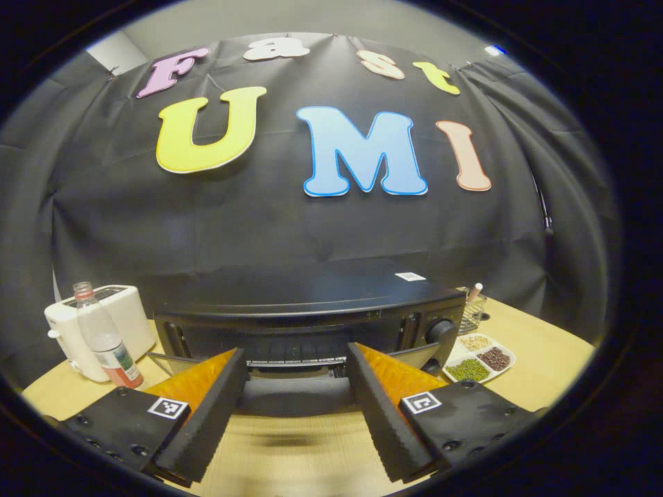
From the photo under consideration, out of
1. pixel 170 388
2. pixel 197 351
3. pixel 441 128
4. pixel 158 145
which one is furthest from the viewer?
pixel 441 128

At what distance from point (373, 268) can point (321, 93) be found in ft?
1.95

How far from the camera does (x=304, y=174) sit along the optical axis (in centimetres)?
50.7

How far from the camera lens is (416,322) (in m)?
0.21

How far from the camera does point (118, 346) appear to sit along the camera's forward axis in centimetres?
16.7

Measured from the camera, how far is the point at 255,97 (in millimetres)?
478

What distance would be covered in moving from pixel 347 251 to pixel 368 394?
45.5 centimetres

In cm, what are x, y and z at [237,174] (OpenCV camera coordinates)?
(-22.1, -20.6, 47.3)

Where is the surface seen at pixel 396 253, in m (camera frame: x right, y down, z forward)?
(0.167, 0.014, 0.553)

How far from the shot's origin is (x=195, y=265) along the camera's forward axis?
0.47 meters

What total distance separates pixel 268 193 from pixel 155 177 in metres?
0.33

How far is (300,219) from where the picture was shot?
20.14 inches

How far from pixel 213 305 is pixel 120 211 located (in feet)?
1.77

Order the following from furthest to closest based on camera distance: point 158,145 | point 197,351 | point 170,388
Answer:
1. point 158,145
2. point 197,351
3. point 170,388

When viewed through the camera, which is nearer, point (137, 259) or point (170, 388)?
point (170, 388)

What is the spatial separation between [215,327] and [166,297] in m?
0.43

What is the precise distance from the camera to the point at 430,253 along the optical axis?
0.57 m

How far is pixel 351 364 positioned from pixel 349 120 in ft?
2.10

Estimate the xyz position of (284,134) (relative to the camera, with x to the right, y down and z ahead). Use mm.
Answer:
(-109, -337, 496)

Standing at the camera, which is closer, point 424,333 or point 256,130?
point 424,333

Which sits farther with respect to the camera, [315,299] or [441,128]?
[441,128]

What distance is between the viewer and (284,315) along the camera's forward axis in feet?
0.59

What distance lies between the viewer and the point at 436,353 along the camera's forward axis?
8.11 inches
